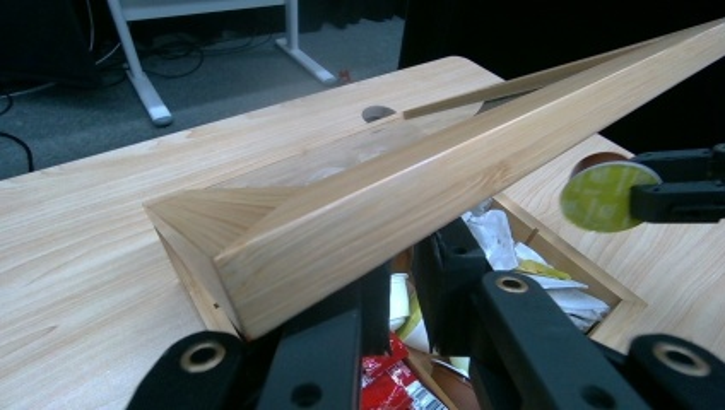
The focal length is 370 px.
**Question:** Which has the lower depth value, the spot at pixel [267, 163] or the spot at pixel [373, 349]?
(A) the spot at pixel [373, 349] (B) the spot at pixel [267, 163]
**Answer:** (A) the spot at pixel [373, 349]

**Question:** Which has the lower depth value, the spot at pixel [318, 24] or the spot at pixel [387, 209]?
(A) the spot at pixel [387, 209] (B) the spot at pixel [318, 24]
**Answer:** (A) the spot at pixel [387, 209]

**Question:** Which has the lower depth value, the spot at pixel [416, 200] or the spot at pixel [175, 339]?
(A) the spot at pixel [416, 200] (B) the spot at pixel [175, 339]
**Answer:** (A) the spot at pixel [416, 200]

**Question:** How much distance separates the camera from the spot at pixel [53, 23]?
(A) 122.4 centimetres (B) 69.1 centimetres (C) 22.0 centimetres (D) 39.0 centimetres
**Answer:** (A) 122.4 centimetres

